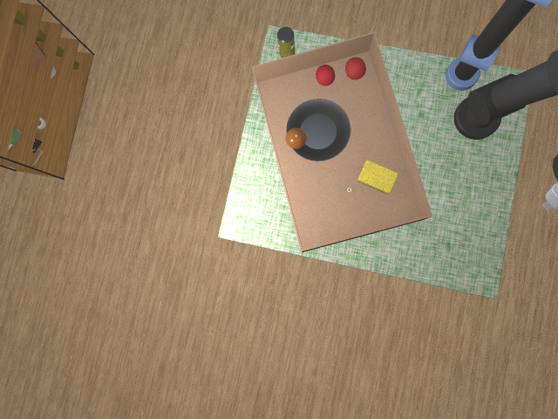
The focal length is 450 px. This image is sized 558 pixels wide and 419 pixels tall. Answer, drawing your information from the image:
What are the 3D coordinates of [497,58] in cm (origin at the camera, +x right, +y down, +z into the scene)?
(108.0, -74.8, 223.6)

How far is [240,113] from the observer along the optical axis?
7.525 ft

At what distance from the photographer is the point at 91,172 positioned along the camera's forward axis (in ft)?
7.582

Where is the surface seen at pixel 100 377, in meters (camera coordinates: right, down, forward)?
(-0.859, 0.809, 2.179)

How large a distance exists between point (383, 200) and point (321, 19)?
50.67 inches

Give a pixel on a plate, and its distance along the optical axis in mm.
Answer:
(321, 128), 1501 mm

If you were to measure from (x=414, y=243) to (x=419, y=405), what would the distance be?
102.2 cm

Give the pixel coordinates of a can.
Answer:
(286, 42)

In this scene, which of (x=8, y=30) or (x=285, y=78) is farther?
(x=8, y=30)

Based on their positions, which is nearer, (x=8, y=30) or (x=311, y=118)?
(x=311, y=118)

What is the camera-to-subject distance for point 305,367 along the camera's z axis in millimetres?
2118

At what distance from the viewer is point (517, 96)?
44.64 inches

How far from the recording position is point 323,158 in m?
1.472

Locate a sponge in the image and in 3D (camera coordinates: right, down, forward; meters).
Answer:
(377,177), at (0.316, -0.102, 1.443)

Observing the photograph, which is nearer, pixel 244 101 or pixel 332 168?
pixel 332 168

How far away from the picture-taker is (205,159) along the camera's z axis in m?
2.277

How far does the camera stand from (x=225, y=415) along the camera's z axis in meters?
2.116

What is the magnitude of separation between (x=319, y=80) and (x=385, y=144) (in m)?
0.301

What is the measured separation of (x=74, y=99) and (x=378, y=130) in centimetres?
167.0

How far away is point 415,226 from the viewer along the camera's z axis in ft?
4.747

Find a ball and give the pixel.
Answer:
(296, 138)
